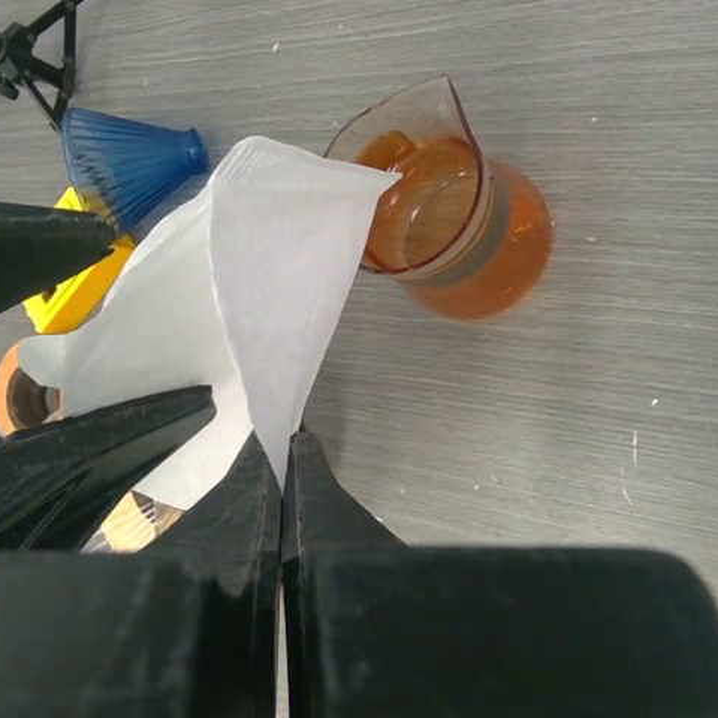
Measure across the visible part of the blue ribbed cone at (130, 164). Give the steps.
Actual size: about 7.4 cm
Edges: (119, 229), (138, 123)
Apparent size = sqrt((138 - 119)^2 + (229 - 123)^2) = 108 px
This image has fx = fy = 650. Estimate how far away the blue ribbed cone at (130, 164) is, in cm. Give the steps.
Distance = focal length * actual size / apparent size = 650 * 7.4 / 108 = 44.5 cm
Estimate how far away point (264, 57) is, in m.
0.444
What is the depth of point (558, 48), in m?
0.353
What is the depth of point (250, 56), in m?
0.449
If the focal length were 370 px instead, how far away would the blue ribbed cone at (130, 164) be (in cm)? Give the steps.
Distance = focal length * actual size / apparent size = 370 * 7.4 / 108 = 25.4 cm
